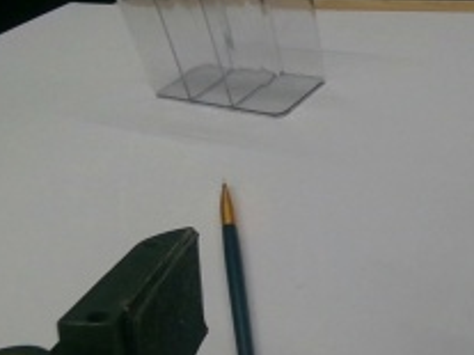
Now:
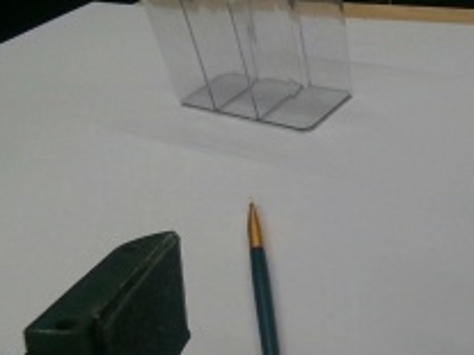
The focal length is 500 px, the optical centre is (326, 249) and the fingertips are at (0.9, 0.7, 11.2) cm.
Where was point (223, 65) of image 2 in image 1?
[197, 57]
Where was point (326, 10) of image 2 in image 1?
[296, 4]
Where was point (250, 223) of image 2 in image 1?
[223, 202]
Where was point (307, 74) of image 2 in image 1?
[280, 63]
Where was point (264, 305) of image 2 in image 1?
[236, 280]
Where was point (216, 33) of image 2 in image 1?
[190, 28]
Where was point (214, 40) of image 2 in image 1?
[188, 34]
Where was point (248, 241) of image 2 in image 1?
[220, 220]
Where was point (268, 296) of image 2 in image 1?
[240, 275]
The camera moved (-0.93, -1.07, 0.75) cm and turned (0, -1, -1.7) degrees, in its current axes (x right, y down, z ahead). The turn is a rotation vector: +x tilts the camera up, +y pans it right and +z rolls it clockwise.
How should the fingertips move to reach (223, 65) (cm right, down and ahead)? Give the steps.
Match in image 1: (197, 57)
Lens distortion: small, but the shift is too small to rely on once the turn is undone
Depth ~ 32.7 cm
Right of the camera = (x - centre x) * depth / focal length = (223 - 326) * 32.7 / 500 = -6.7 cm
Down from the camera = (y - centre y) * depth / focal length = (65 - 249) * 32.7 / 500 = -12.0 cm
From the fingertips = (right, down, depth) - fingertips = (-6.7, -12.0, 32.7) - (0.9, 0.7, 11.2) = (-7.6, -12.7, 21.5) cm
Would closing now pinch that exact spot? no
